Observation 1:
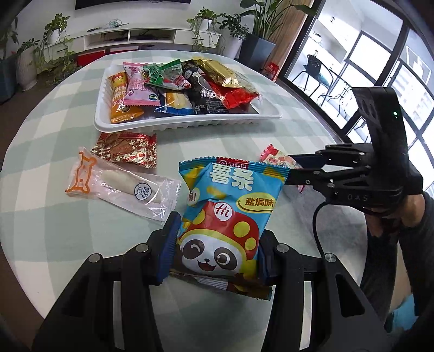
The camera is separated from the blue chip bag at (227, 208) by 89mm.
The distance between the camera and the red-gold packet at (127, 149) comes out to 153mm.
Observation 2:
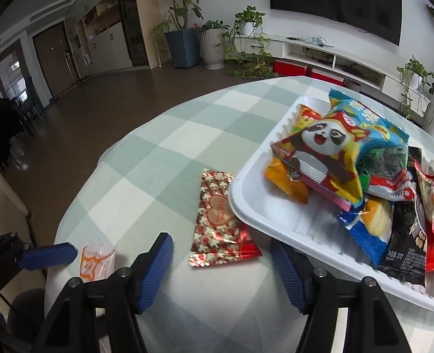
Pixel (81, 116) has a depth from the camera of 1589mm.
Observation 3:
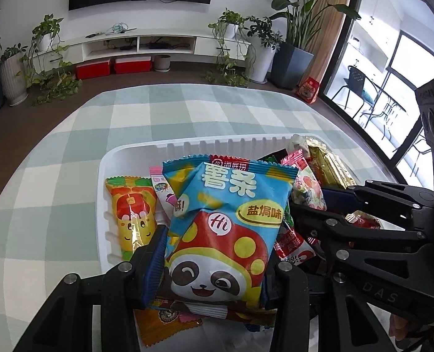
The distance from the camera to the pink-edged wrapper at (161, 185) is 130mm.
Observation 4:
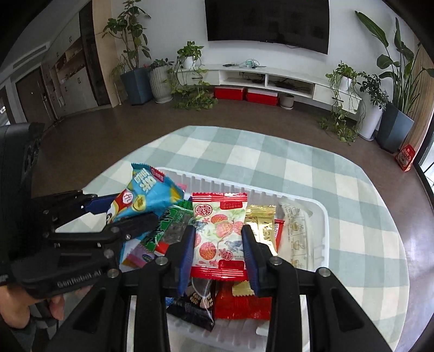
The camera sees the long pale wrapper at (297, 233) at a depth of 158mm.
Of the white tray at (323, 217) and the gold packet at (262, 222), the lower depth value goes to the gold packet.
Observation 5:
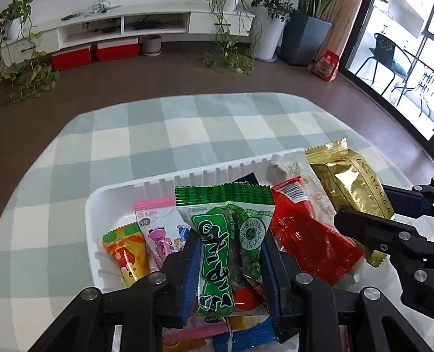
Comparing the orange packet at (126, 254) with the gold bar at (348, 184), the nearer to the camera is the gold bar.
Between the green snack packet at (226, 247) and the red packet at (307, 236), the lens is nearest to the green snack packet.
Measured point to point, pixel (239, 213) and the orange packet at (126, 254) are 115mm apart.
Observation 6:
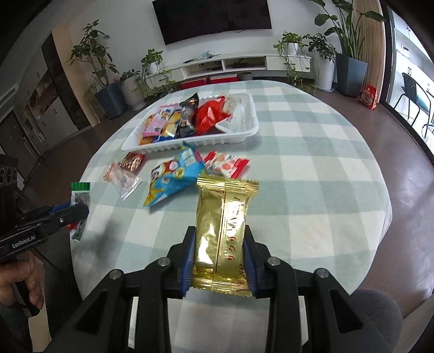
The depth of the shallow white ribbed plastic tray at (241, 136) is 238mm.
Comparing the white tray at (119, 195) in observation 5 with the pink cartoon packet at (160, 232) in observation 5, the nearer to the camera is the pink cartoon packet.
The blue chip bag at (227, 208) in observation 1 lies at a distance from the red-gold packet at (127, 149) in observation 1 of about 122mm.
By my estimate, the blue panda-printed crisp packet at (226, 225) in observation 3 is 87mm from the camera.
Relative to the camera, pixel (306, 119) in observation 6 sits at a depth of 287mm.
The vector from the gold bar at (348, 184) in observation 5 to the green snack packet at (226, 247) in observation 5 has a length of 101mm.
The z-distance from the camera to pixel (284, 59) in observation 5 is 1987mm.
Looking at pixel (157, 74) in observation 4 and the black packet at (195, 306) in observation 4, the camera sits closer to the black packet at (195, 306) in observation 4.
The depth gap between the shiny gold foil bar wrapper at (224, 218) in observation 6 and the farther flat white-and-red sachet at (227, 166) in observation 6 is 118mm.
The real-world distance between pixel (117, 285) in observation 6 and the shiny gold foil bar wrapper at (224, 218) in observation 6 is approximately 73mm.
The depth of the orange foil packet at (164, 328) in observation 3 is 88mm.
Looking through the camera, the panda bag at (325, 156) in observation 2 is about 109mm away.
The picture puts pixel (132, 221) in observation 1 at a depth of 128mm.
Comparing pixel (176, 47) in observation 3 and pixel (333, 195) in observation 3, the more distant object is pixel (176, 47) in observation 3.
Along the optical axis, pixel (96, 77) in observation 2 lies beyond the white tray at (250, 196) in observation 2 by 2738mm.
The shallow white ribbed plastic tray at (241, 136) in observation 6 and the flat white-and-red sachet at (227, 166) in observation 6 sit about 56mm from each other.
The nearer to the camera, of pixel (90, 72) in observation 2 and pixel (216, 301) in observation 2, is pixel (216, 301) in observation 2.
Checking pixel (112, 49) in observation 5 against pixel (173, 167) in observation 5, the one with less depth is pixel (173, 167) in observation 5.
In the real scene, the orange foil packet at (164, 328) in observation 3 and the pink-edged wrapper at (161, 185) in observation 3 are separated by 98mm, point to point.
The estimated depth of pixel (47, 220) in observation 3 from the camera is 116mm.
